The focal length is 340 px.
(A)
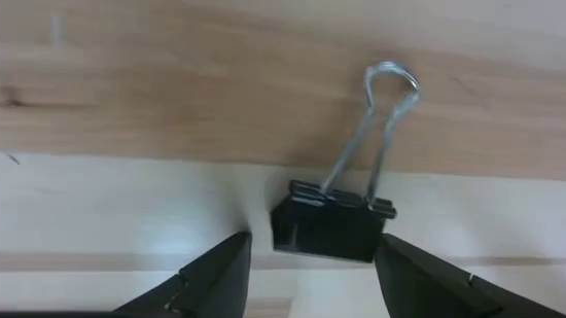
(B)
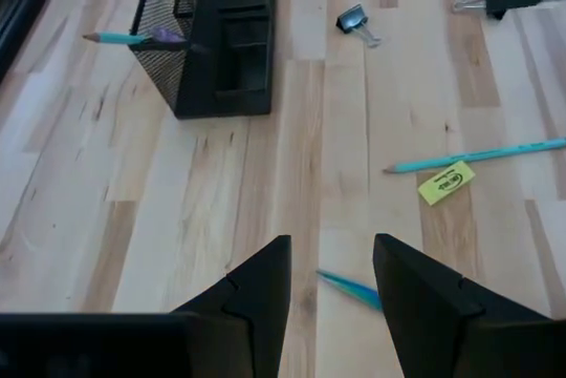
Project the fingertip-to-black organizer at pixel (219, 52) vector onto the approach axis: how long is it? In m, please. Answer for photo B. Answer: That'd be 0.279 m.
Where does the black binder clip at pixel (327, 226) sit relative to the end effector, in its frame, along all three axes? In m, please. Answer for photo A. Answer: 0.003 m to the right, 0.008 m up and 0.003 m back to reach the black binder clip at pixel (327, 226).
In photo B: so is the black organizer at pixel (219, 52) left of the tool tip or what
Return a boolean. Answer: true
